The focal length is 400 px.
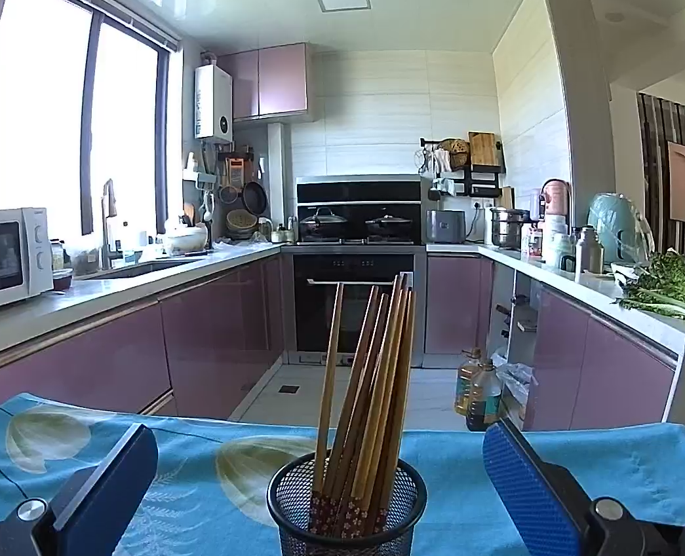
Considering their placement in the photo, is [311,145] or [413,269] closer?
[413,269]

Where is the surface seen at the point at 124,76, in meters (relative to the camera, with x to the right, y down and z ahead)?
(-1.183, -1.162, 1.811)

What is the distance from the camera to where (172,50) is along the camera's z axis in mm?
2102

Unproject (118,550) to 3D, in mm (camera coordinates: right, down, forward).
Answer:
(-170, 206, 220)

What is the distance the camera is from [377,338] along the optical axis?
263 millimetres

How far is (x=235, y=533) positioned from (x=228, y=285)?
153.6 cm

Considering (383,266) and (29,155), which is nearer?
(29,155)

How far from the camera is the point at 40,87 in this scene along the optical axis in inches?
47.19

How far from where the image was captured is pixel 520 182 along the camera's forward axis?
7.645ft

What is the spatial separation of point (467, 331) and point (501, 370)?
2.392 feet

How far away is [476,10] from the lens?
1.94 meters

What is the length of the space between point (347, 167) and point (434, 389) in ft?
5.42

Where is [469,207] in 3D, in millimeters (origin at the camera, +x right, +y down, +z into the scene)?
(908, -514, 2753)

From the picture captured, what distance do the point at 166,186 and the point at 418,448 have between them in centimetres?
234.6

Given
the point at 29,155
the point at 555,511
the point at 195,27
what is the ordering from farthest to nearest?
the point at 195,27 > the point at 29,155 > the point at 555,511

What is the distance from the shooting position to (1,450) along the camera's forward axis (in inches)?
12.27

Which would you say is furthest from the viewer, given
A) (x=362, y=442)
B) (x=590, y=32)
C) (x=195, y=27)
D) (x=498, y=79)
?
(x=498, y=79)

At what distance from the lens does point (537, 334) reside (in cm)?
132.3

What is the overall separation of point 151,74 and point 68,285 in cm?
172.1

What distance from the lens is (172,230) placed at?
2196 mm

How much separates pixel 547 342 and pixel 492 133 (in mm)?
1986

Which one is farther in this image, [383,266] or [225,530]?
[383,266]

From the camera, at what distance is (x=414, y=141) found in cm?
276.4
